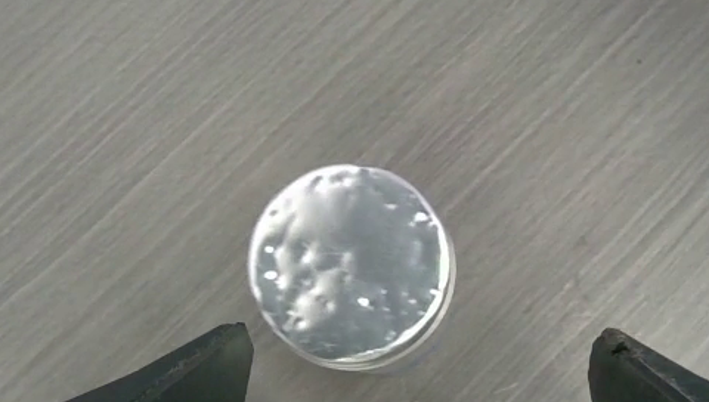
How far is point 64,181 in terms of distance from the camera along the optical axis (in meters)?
0.36

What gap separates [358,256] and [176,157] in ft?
0.69

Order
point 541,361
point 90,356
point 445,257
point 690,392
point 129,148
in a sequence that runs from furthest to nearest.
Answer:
point 129,148 → point 90,356 → point 541,361 → point 445,257 → point 690,392

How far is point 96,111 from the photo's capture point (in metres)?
0.37

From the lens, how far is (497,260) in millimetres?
320

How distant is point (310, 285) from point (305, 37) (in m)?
0.22

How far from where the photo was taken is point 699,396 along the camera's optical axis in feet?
0.30

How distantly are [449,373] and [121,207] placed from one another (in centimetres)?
19.4

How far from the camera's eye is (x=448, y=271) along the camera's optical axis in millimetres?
175

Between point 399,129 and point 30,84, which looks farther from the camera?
point 30,84

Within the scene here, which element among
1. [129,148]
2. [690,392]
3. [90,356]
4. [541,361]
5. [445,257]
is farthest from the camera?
[129,148]

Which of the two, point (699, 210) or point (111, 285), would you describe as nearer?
point (699, 210)

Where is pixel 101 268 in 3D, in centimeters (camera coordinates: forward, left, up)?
(34.8, 13.1, -3.6)

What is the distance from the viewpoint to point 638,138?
328mm

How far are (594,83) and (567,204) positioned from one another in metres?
0.07

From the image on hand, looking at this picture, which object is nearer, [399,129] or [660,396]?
[660,396]

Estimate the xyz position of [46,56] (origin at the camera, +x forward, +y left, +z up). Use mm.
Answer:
(387, 170, 79)

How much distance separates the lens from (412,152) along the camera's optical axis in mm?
343

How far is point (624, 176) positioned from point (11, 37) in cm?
34.9

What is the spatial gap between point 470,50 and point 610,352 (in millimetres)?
256

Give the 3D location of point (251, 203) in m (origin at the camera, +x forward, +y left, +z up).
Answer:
(0.347, 0.053, -0.002)

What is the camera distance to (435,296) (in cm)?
17.2

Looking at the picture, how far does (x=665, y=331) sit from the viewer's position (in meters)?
0.30
